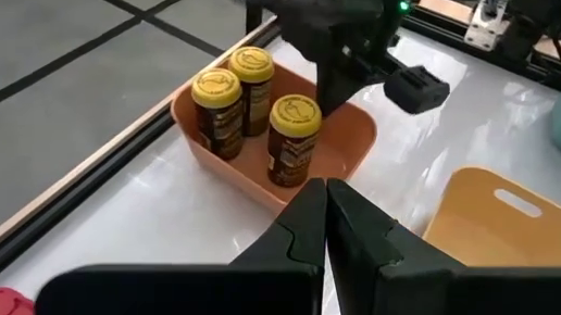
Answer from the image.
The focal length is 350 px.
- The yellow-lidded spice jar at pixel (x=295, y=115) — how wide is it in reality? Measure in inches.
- 1.8 inches
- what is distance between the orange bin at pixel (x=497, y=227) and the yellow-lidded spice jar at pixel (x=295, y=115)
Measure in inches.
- 10.3 inches
